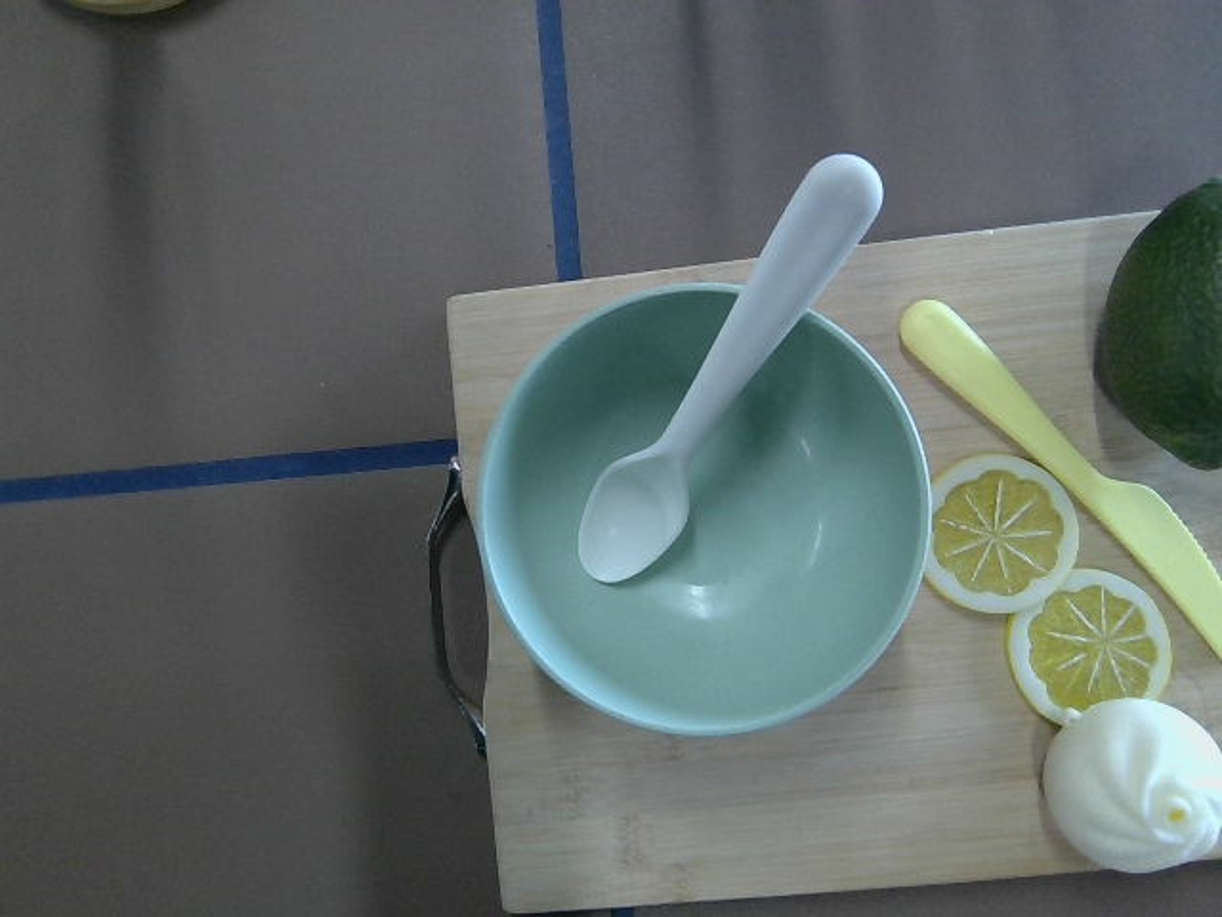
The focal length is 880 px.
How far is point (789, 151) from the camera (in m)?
0.354
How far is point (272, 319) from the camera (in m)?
0.366
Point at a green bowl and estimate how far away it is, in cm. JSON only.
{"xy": [787, 583], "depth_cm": 29.9}
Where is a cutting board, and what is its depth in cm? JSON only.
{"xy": [902, 784], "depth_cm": 32.6}
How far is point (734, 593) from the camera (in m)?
0.309
